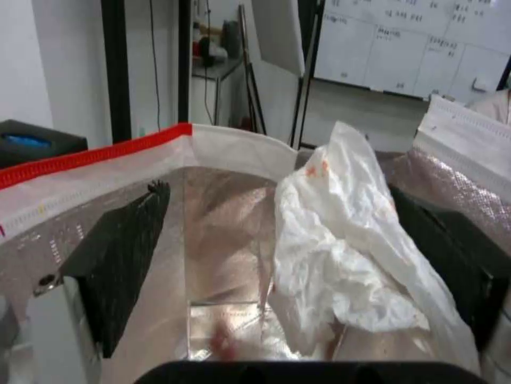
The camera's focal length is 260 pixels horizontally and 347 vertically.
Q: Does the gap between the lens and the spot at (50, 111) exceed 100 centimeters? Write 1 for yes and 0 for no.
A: 0
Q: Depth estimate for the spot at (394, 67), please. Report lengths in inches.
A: 88.6 inches.
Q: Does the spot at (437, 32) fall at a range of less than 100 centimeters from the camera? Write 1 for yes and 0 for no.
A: 0
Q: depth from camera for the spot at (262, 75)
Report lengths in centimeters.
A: 256.6 centimeters.
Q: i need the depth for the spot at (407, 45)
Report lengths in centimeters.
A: 219.1 centimeters.
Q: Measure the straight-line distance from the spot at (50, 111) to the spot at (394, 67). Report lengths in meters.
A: 2.452 meters.
